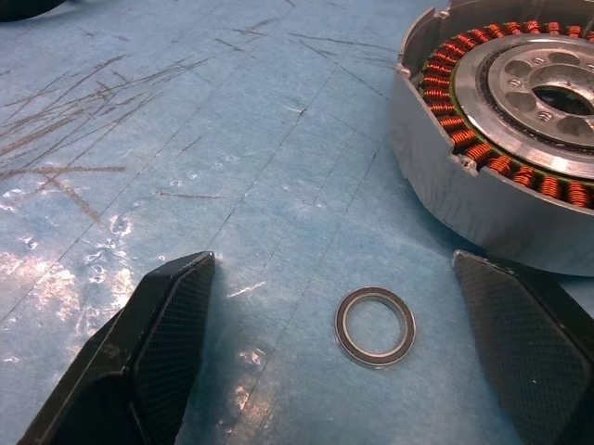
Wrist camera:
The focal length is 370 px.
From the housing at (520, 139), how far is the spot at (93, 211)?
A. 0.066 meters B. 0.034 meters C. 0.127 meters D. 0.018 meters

C

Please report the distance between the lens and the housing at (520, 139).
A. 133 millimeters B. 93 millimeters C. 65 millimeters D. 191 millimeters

B

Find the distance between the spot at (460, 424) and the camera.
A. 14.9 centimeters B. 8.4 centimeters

B

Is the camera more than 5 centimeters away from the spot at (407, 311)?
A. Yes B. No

A

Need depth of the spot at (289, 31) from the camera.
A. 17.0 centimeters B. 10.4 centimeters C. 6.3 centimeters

A

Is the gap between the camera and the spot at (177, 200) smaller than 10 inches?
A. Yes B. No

A

